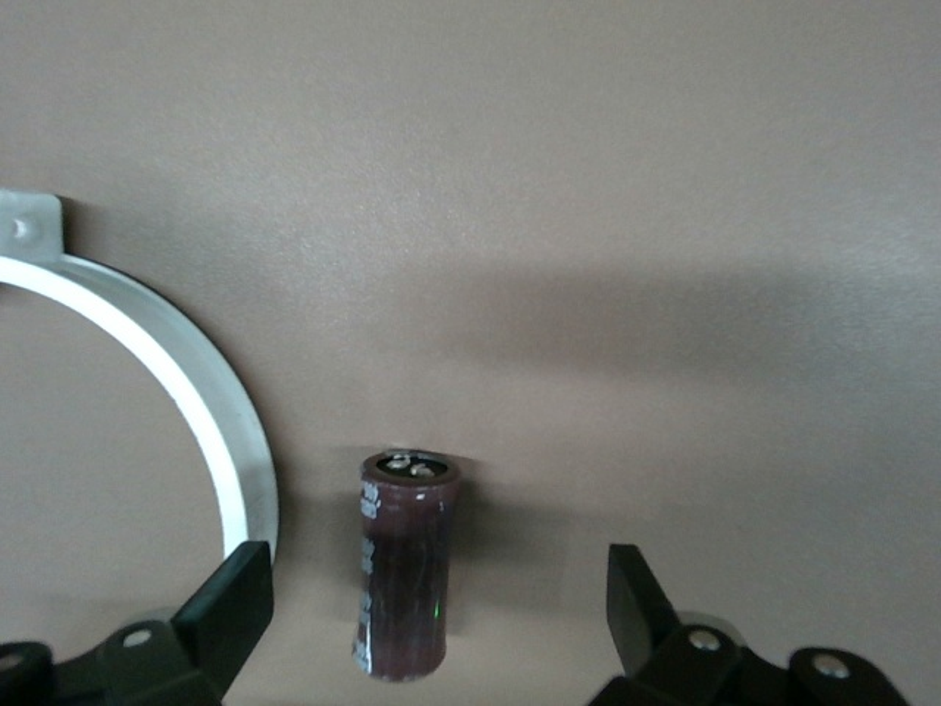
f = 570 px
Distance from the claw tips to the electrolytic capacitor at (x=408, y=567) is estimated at 0.011 metres.
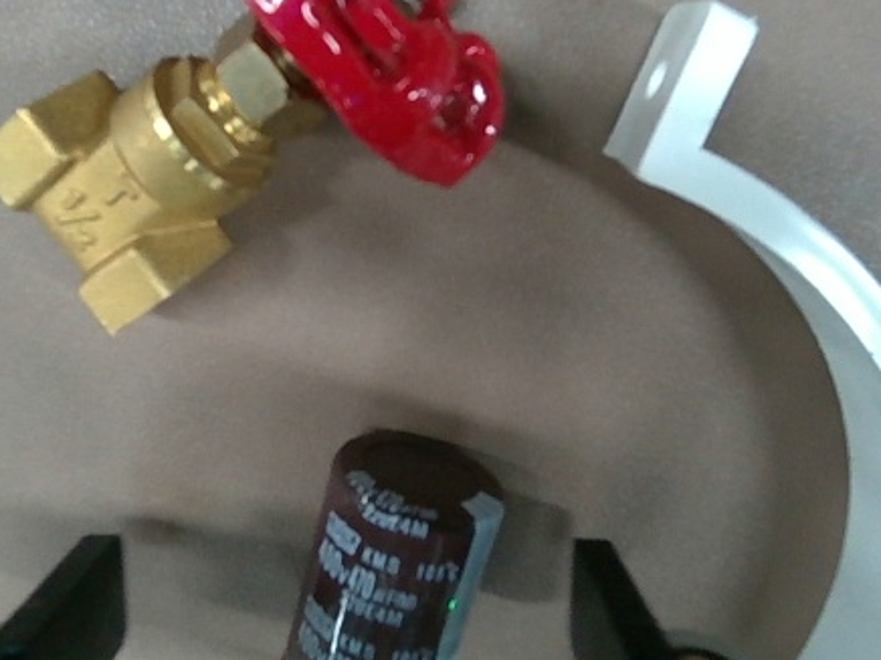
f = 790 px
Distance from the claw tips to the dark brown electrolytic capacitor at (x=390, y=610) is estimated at 0.044 metres.
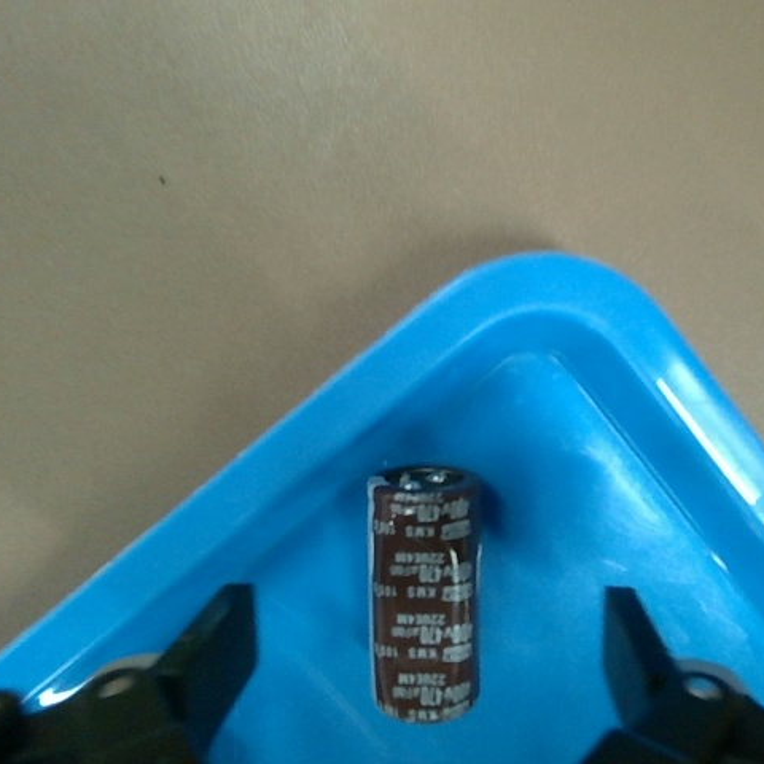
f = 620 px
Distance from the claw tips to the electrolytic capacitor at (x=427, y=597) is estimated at 0.015 metres.
